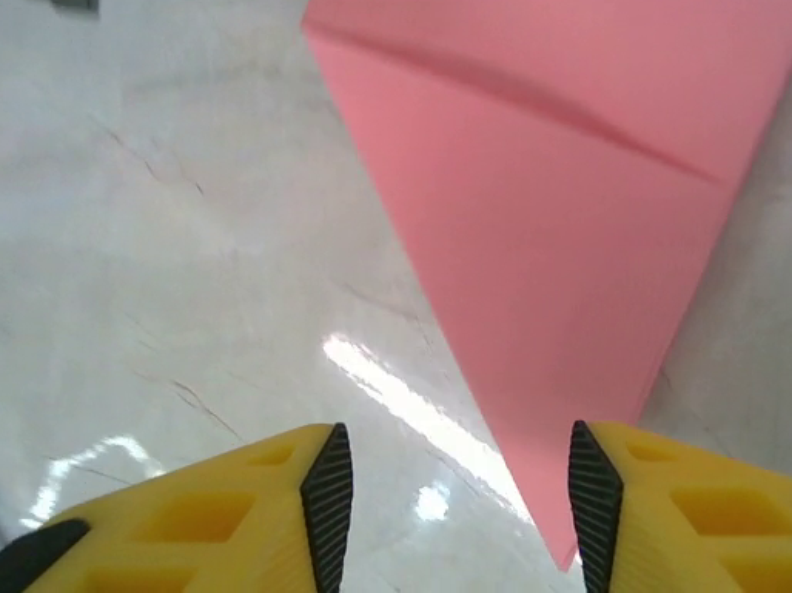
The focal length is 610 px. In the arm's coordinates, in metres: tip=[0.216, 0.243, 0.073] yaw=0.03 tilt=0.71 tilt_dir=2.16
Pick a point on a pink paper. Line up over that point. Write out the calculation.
Pink paper: pixel (557, 54)
Where the gripper would land: (552, 402)
Error right in the image: about 0.008 m
Error up in the image: about 0.076 m
Image right, in the arm's axes = (cos(yaw), sin(yaw)) = (cos(0.03), sin(0.03)) = (1.000, 0.030)
Image up, in the arm's axes = (-sin(yaw), cos(yaw)) = (-0.030, 1.000)
Move = error right * image right + error up * image up = 0.008 * (1.000, 0.030) + 0.076 * (-0.030, 1.000) = (0.006, 0.076) m
New position = tip + move = (0.216, 0.243) + (0.006, 0.076) = (0.222, 0.319) m
Distance to move = sqrt(0.006^2 + 0.076^2) = 0.076 m
Lined up to begin with (within 0.02 m)? 0.076 >= 0.02, so no
